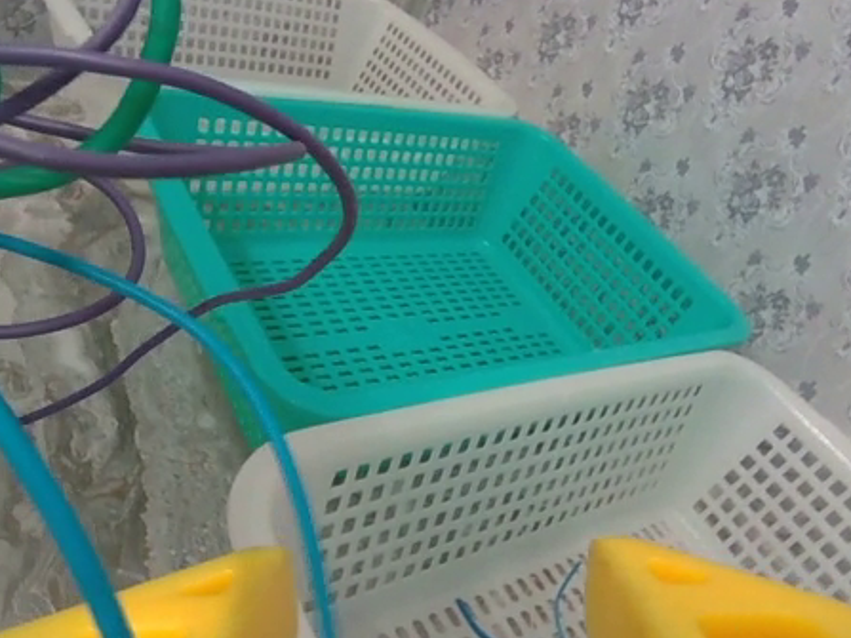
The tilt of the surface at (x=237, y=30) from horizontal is 77°.
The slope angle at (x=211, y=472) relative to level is 0°.
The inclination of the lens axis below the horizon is 36°.
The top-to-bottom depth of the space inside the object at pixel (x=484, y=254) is 10 cm.
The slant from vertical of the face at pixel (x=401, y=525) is 15°.
